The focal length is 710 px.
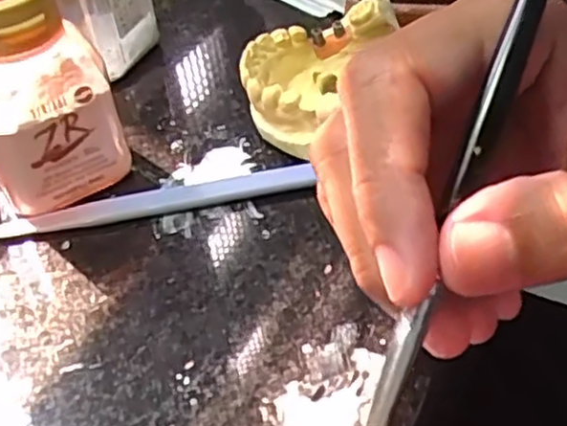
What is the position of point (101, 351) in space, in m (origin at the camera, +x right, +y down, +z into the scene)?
(-0.049, 0.037, 0.200)

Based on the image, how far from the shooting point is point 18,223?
0.234 meters

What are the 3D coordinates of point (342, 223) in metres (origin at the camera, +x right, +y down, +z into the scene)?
(0.013, 0.002, 0.152)

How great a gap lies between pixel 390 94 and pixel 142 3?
0.183 m

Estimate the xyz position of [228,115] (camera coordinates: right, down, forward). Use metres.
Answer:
(-0.021, -0.037, 0.270)

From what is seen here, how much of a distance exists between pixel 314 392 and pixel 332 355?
1.1 centimetres

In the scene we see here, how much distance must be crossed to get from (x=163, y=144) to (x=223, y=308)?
80 mm

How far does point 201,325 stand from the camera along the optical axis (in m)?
0.203

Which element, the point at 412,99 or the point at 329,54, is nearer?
the point at 412,99

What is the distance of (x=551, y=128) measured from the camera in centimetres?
15.8

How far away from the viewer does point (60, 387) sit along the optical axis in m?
0.194

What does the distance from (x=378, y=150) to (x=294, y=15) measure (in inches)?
8.26

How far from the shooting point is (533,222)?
0.428 feet

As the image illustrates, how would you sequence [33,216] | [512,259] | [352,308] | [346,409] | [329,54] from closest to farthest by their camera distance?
1. [512,259]
2. [346,409]
3. [352,308]
4. [33,216]
5. [329,54]

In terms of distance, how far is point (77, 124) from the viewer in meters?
0.223

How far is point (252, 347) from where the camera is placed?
196 mm

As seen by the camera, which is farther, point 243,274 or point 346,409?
point 243,274

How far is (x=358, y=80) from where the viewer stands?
0.138 meters

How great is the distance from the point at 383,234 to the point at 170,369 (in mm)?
86

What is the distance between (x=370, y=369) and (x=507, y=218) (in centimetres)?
7.1

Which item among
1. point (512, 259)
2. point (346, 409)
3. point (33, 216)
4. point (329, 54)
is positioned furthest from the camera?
point (329, 54)

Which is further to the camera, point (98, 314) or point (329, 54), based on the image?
point (329, 54)

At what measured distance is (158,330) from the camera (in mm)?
204
